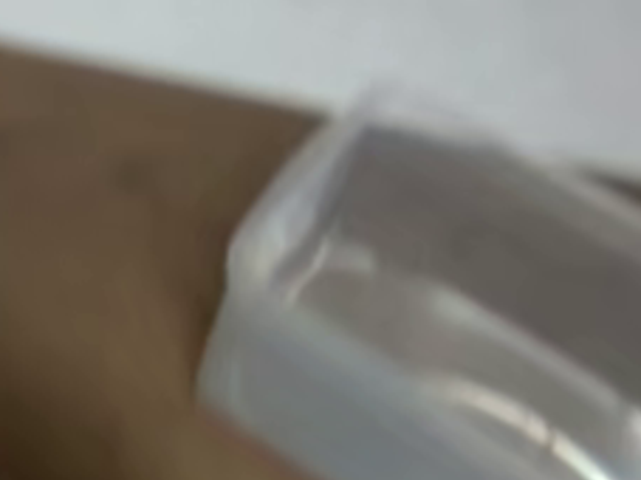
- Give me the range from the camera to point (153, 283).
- About 47.9 cm from the camera.
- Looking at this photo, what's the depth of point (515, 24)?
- Looks like 61.0 cm.
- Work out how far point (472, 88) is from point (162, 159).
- Looks like 21.5 cm.
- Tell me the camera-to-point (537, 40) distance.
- Roughly 62.1 cm.
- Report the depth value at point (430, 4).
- Approximately 59.2 cm.
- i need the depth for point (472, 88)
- Around 64.2 cm.
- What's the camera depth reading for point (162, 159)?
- Estimated at 55.0 cm.
